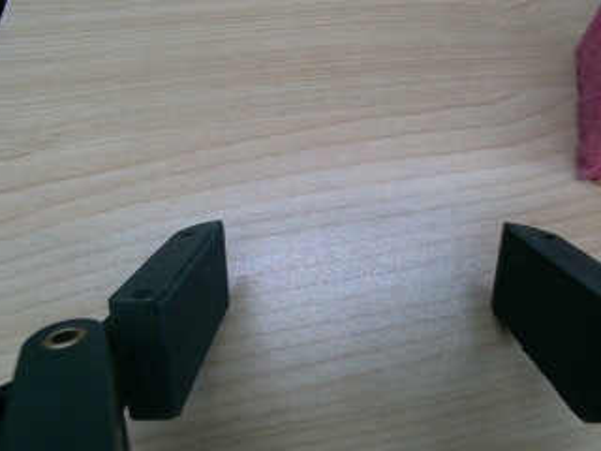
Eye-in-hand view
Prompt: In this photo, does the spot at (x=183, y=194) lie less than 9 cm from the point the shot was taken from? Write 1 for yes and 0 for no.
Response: 0

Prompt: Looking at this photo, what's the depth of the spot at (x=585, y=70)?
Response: 14 cm

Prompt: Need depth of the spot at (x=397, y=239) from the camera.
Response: 11 cm

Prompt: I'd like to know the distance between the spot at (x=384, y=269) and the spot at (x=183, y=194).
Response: 6 cm

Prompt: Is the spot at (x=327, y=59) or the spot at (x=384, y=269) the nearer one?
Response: the spot at (x=384, y=269)

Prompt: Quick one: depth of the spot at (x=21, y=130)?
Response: 14 cm

